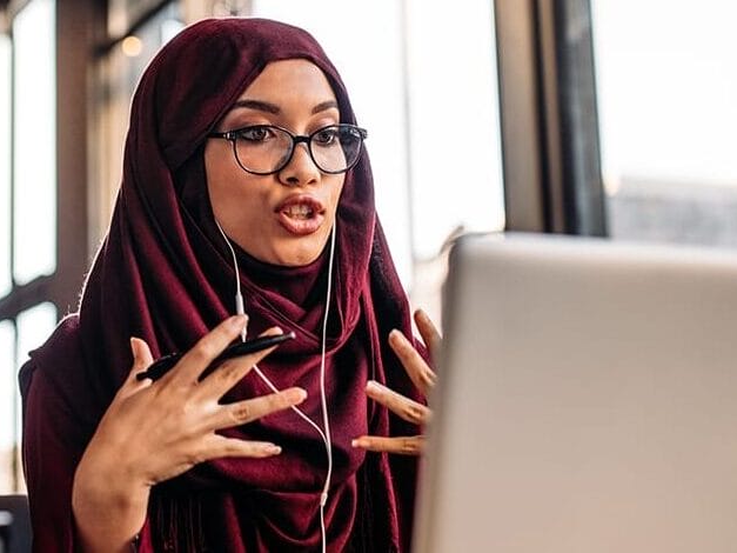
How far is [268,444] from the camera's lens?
1514 mm

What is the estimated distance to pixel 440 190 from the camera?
76.3 inches

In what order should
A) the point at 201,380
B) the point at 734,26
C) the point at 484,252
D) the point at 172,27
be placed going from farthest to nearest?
1. the point at 172,27
2. the point at 734,26
3. the point at 201,380
4. the point at 484,252

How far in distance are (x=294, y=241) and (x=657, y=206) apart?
0.60m

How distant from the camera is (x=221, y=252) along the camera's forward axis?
5.11ft

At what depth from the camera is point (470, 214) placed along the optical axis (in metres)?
1.93

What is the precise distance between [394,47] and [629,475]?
1.31 metres

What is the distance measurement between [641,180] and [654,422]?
119cm

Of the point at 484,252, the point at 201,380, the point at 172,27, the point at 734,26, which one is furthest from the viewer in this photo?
the point at 172,27

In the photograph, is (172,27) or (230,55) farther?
(172,27)

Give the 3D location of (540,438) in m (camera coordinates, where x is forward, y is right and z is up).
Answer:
(0.70, 0.09, -0.09)

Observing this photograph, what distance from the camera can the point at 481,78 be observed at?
1.93 meters

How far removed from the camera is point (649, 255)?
2.42 feet

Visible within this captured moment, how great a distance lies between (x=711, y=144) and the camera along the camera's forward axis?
6.06 ft

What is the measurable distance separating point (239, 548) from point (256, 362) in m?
0.22

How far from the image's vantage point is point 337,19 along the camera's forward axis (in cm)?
185

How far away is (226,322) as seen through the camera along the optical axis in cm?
151

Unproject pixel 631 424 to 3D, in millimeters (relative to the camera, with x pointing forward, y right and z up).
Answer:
(723, 147, -82)

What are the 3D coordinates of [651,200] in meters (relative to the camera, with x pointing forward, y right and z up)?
(1.88, 0.41, 0.11)

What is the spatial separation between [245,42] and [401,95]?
381 mm

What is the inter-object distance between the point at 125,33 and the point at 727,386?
184 centimetres

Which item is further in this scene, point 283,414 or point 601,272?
point 283,414

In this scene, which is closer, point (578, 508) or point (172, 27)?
point (578, 508)
